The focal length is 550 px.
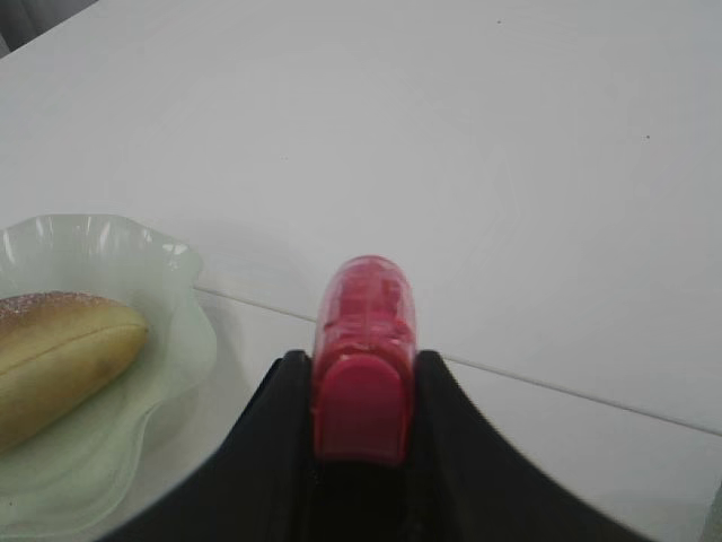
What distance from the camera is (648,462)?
10.24 inches

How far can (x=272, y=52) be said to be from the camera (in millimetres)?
621

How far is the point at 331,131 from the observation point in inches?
19.42

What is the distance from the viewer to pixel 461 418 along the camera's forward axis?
0.088m

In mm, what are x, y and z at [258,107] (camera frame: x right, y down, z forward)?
(-100, -137, 536)

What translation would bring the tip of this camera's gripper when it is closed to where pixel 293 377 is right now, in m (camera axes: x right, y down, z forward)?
(-0.012, -0.002, -0.018)

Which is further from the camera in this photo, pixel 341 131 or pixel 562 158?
pixel 341 131

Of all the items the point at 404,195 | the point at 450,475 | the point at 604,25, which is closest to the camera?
the point at 450,475

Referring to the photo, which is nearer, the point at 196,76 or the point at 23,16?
the point at 196,76

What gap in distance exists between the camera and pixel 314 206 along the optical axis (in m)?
0.420

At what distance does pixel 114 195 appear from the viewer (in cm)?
45.2

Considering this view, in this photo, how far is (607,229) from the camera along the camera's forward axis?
374 millimetres

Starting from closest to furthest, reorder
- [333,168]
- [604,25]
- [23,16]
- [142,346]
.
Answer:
[142,346] < [333,168] < [604,25] < [23,16]

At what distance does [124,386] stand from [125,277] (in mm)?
69

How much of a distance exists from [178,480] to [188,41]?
21.45 inches

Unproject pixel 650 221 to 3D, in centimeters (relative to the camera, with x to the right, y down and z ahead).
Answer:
(19.3, -1.9, 37.5)

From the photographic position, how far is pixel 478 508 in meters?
0.065

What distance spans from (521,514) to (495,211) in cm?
34.8

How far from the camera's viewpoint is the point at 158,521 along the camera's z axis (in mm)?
63

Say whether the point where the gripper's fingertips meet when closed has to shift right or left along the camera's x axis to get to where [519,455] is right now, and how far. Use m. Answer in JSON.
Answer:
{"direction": "right", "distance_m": 0.023}

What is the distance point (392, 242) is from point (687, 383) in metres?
0.191

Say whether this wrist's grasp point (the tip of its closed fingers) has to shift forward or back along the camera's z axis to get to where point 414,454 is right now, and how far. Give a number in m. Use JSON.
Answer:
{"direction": "back", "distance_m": 0.022}

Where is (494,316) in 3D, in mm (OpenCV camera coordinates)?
(78, 40, 330)

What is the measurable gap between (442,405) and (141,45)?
69.7cm

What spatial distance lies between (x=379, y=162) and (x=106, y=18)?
1.708 feet

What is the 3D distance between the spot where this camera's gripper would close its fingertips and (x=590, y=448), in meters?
0.196
